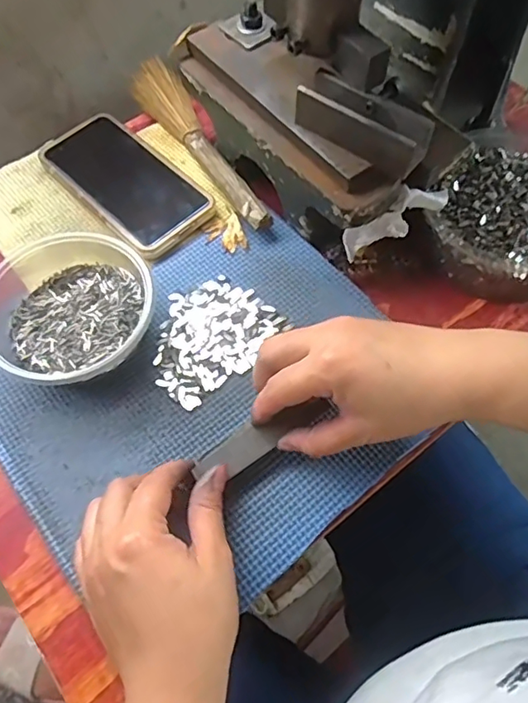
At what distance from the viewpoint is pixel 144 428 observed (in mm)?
362

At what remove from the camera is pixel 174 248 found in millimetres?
434

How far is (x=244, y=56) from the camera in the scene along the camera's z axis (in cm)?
42.1

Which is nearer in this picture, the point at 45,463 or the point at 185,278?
the point at 45,463

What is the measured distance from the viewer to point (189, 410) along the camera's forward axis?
0.366 metres

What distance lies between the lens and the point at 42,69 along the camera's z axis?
23.00 inches

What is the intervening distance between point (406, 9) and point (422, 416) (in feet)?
1.017

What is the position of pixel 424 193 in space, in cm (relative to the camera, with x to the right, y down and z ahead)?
(11.5, -11.4, 38.8)

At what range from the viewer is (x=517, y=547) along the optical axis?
0.434 meters

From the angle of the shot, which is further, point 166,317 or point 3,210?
point 3,210

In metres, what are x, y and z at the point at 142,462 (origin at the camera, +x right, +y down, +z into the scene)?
(-0.079, 0.072, 0.350)

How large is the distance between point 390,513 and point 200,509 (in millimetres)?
231

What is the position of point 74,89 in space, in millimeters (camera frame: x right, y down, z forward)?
(-216, -298, 614)

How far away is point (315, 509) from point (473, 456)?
0.188 m

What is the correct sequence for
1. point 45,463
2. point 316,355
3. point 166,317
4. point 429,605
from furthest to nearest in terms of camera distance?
1. point 429,605
2. point 166,317
3. point 45,463
4. point 316,355

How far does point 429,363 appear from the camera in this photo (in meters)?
0.287

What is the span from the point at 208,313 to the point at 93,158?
18.5cm

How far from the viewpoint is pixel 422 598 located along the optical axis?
449mm

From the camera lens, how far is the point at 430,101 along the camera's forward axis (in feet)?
1.367

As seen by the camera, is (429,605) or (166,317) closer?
(166,317)

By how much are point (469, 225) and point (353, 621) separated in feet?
1.215

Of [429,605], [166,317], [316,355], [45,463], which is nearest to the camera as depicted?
[316,355]

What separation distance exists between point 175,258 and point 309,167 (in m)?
0.126
